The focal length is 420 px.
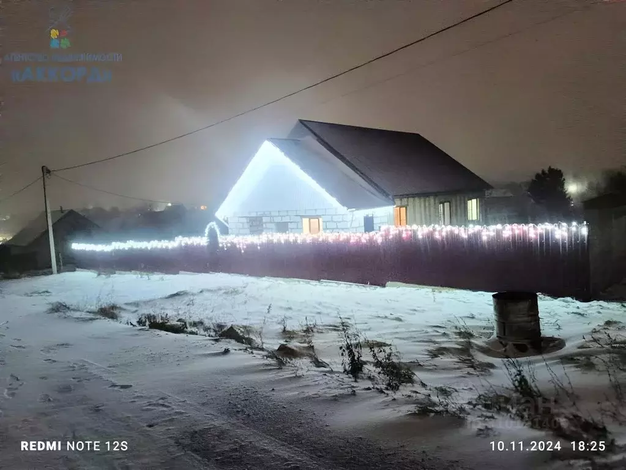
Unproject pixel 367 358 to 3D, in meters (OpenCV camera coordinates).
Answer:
(0.84, 1.91, 6.52)

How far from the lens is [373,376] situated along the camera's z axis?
18.2 ft

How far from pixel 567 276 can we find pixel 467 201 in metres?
14.7

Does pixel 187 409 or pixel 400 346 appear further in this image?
pixel 400 346

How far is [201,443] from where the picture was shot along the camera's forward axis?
384cm

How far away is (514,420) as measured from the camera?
13.3 feet

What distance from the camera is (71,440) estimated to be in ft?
13.2

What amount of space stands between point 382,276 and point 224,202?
11019mm

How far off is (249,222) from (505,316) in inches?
630

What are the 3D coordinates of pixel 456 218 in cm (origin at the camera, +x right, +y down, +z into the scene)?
(816, -95, 2392)

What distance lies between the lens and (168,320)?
32.0ft

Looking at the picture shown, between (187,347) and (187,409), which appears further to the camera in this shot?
(187,347)

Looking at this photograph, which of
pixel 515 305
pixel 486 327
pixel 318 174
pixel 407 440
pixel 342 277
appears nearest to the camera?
pixel 407 440

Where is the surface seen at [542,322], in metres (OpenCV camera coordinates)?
(4.66, 1.77, 8.57)

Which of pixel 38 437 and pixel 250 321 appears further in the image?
pixel 250 321

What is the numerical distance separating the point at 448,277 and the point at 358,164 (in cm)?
955

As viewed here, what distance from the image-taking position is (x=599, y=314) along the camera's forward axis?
8.89 meters

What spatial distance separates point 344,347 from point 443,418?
3.03 metres

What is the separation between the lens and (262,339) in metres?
8.00

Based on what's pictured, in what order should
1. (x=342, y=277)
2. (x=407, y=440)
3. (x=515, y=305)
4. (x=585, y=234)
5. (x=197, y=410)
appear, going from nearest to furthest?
(x=407, y=440), (x=197, y=410), (x=515, y=305), (x=585, y=234), (x=342, y=277)

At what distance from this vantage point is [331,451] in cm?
364

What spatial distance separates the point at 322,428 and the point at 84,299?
13562 mm

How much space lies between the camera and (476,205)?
25.9 metres
